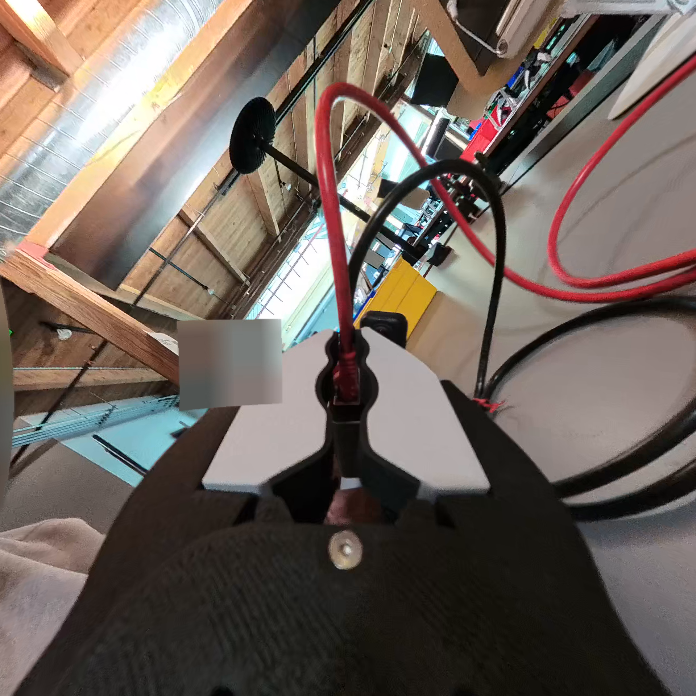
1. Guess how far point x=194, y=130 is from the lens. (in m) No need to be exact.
2.2 m.
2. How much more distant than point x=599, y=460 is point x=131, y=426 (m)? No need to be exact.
4.5 m.
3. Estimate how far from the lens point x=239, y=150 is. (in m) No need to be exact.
1.7 m.
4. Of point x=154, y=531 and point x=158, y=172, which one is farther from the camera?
Point x=158, y=172.
